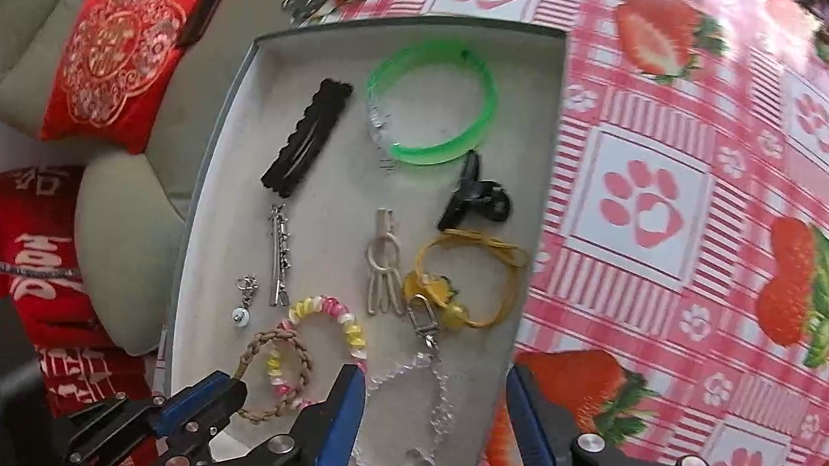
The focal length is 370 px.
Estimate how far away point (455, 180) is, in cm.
18.5
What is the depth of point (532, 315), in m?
0.178
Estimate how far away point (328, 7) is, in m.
0.224
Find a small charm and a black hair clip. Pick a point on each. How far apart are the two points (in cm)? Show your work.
Small charm: at (247, 285), depth ≈ 21.5 cm
Black hair clip: at (484, 197), depth ≈ 16.8 cm
Offset in the image plane ≈ 15.1 cm
Depth offset = 21.5 - 16.8 = 4.7 cm
Straight-line distance = √(offset in the image plane² + depth offset²) = √(15.1² + 4.7²) = 15.8 cm
